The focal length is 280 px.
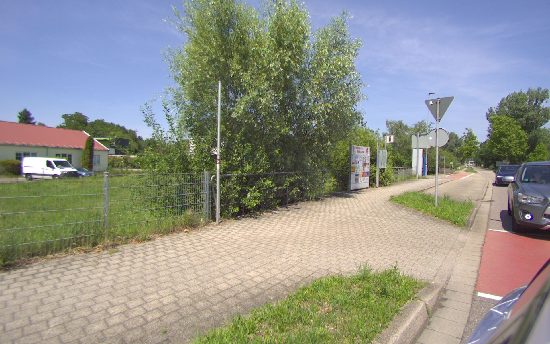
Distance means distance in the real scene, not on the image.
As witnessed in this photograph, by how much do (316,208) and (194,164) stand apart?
3.62 meters

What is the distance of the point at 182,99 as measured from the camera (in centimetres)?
724

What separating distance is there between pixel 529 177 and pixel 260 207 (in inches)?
287

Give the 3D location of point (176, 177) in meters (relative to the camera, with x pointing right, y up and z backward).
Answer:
(-2.34, -0.21, -7.06)

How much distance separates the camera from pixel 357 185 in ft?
45.4

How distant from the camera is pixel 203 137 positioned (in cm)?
719

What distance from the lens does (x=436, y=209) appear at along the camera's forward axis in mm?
8252

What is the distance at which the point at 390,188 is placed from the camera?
14.7m

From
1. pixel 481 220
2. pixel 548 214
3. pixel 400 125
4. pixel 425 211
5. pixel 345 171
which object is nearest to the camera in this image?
pixel 548 214

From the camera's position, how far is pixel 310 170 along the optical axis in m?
10.6

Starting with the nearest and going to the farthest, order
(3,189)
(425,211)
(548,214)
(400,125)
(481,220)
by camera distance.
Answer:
1. (548,214)
2. (481,220)
3. (425,211)
4. (3,189)
5. (400,125)

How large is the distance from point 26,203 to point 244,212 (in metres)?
12.5

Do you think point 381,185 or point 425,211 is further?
point 381,185

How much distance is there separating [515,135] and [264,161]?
92.7 meters

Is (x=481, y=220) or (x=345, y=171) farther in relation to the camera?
(x=345, y=171)

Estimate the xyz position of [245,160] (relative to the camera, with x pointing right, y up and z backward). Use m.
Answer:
(-0.72, 0.22, -8.03)

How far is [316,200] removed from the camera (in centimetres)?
1001

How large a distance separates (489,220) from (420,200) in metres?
2.32

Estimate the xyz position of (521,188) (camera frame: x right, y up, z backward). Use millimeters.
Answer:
(5606, -427, -6374)

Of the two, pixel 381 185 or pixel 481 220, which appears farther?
pixel 381 185

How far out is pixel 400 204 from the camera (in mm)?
9503

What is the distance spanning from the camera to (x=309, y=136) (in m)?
11.4

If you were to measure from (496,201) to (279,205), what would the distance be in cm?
922
